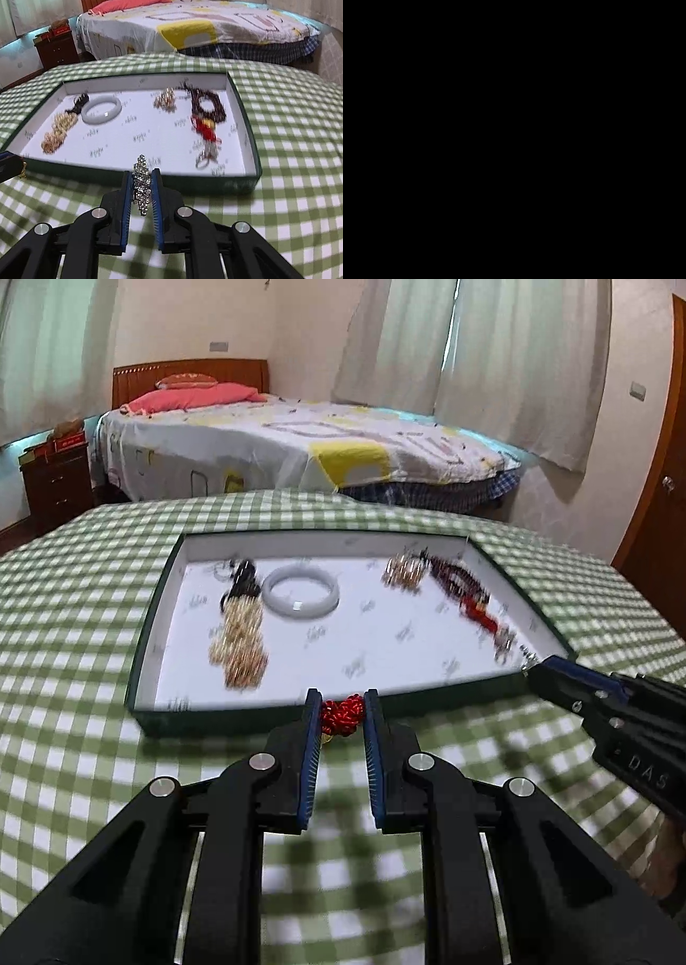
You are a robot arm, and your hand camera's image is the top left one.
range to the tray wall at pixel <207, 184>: 16 cm
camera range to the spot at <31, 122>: 25 cm
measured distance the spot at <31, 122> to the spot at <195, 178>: 28 cm
